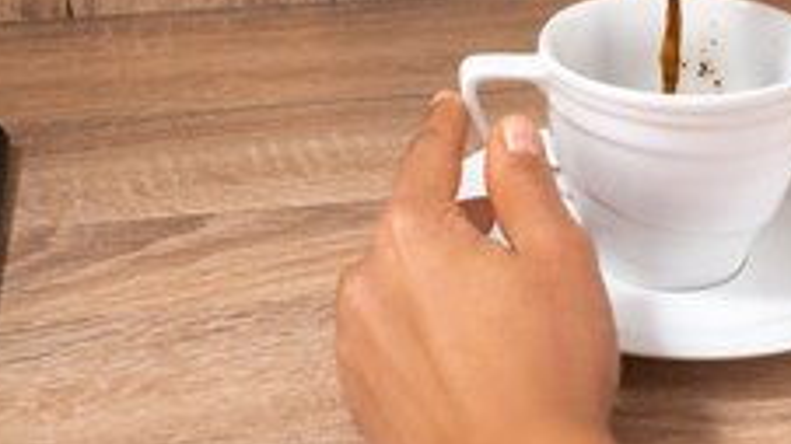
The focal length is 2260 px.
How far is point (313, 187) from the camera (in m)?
0.771
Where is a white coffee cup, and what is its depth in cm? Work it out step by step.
Pixel: (663, 141)
Endpoints: (470, 57), (782, 197)
Apparent size = √((782 - 470)² + (197 - 57)²) = 342 px
Real size ≈ 10.2 cm
Depth = focal length × real size / apparent size = 2260 × 10.2 / 342 = 67.4 cm
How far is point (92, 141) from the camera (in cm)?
80.4
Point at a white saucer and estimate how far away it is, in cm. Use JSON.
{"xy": [782, 274], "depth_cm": 70.0}
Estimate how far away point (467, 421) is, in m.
0.593
